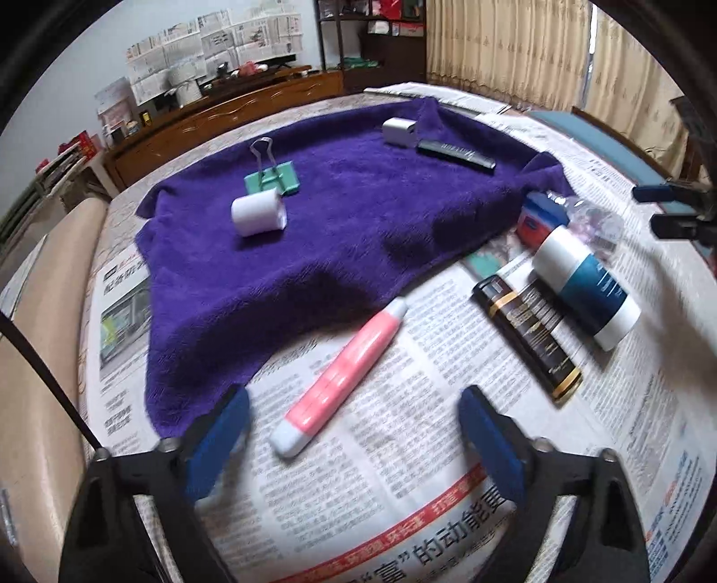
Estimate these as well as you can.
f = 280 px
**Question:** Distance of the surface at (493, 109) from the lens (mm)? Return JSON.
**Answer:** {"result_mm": 376}

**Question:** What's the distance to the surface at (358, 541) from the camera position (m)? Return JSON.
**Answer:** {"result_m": 0.084}

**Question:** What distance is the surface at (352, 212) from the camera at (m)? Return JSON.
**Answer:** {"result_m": 0.186}

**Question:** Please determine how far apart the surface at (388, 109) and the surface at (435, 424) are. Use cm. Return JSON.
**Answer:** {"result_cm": 33.0}

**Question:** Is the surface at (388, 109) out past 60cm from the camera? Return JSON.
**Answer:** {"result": false}

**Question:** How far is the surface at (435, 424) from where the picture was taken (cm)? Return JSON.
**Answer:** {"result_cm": 11.0}

